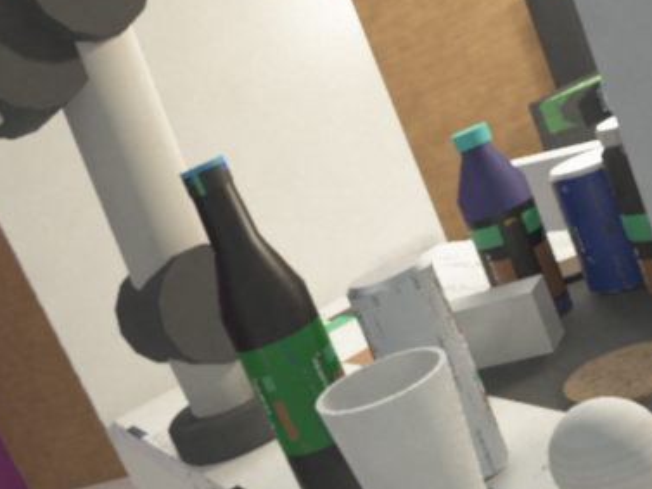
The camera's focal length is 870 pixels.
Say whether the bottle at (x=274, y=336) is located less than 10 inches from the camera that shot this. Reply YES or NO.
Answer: NO.
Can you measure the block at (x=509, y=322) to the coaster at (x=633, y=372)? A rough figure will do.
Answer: Around 5 inches.
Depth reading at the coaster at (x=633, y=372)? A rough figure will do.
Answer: Around 22 inches.
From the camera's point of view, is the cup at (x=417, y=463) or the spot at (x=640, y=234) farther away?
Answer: The spot at (x=640, y=234).
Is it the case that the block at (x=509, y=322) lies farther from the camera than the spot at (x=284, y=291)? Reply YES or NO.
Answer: YES.
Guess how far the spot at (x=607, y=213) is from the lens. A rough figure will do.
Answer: Around 27 inches.
